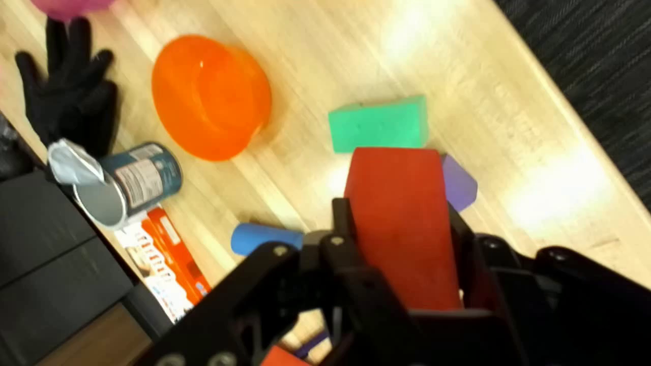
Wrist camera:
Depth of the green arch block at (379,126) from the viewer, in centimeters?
29.6cm
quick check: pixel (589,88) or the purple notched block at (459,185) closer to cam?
The purple notched block at (459,185)
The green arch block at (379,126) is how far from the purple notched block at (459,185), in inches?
3.0in
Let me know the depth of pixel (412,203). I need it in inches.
5.8in
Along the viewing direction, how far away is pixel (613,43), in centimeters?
105.0cm
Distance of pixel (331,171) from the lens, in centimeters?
37.3cm
